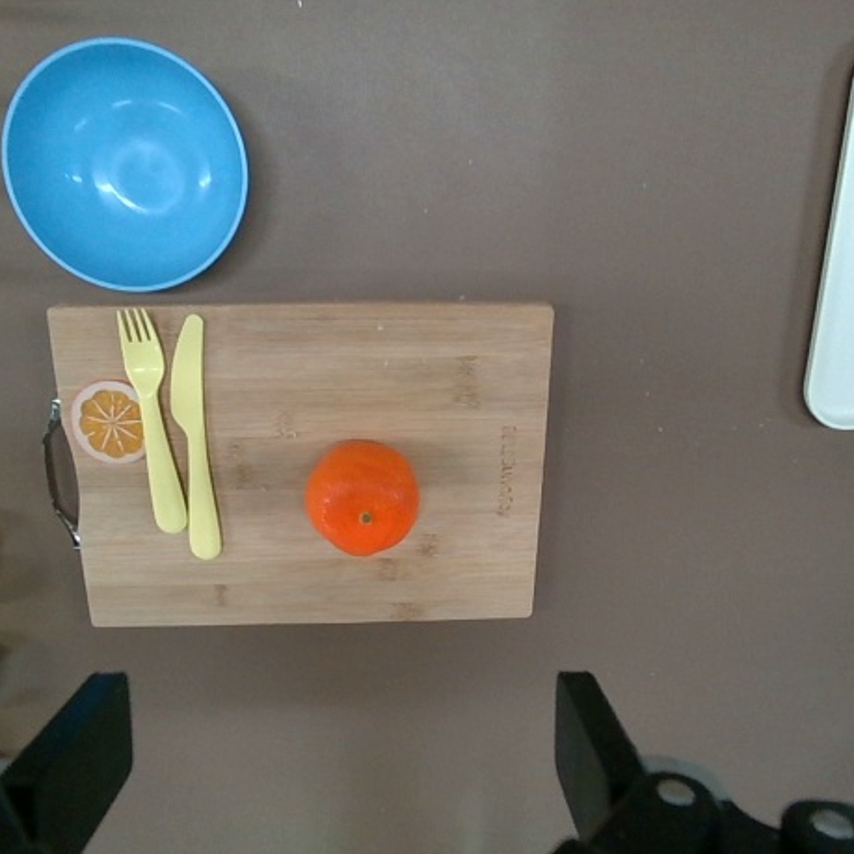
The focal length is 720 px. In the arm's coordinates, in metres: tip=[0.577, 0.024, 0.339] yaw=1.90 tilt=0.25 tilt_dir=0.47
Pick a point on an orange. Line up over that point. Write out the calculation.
Orange: pixel (361, 490)
Where the gripper would land: (356, 345)
Gap right in the picture ≈ 0.001 m
Gap up in the picture ≈ -0.080 m
Picture right, in the arm's axes = (cos(yaw), sin(yaw)) = (cos(1.90), sin(1.90)) = (-0.323, 0.946)
Picture up, in the arm's axes = (-sin(yaw), cos(yaw)) = (-0.946, -0.323)
Move = gap right × picture right + gap up × picture up = 0.001 × (-0.323, 0.946) + (-0.080) × (-0.946, -0.323) = (0.075, 0.027) m
New position = tip + move = (0.577, 0.024) + (0.075, 0.027) = (0.652, 0.051) m
Length of the move = √(0.075² + 0.027²) = 0.080 m
Lined up before the move (within 0.02 m)? 0.080 ≥ 0.02, so no
